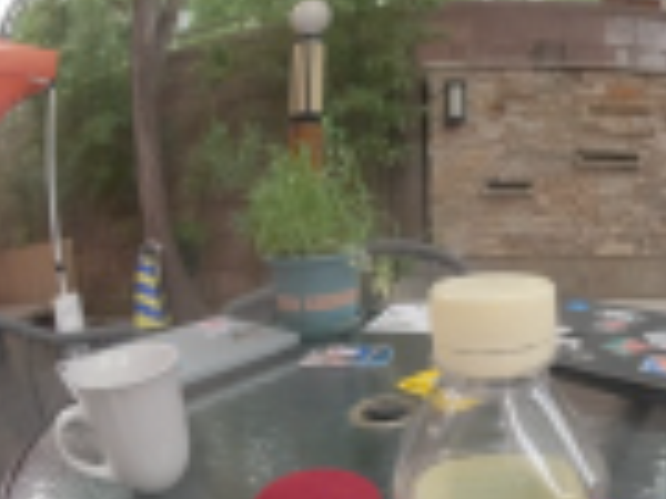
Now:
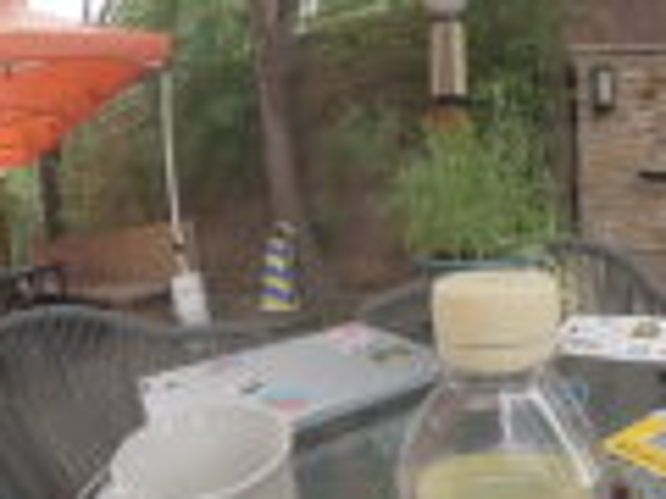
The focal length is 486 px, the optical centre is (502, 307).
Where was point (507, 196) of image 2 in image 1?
[334, 207]
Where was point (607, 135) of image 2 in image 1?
[457, 148]
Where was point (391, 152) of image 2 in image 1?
[251, 169]
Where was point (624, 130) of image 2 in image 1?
[474, 142]
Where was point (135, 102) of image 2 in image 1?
[22, 119]
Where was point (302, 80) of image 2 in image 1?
[173, 97]
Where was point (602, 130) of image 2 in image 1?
[452, 142]
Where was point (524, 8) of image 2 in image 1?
[383, 27]
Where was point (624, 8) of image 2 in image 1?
[481, 25]
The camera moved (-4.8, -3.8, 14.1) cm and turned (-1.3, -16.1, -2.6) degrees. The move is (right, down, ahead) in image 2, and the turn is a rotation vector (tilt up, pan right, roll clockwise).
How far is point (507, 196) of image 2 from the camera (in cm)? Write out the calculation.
Match in image 1: (334, 207)
Lens distortion: too large to triangulate
Depth by eye ≈ 52.7 cm
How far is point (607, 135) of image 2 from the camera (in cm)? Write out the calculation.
Match in image 1: (457, 148)
Lens distortion: too large to triangulate
Depth by eye ≈ 302.9 cm
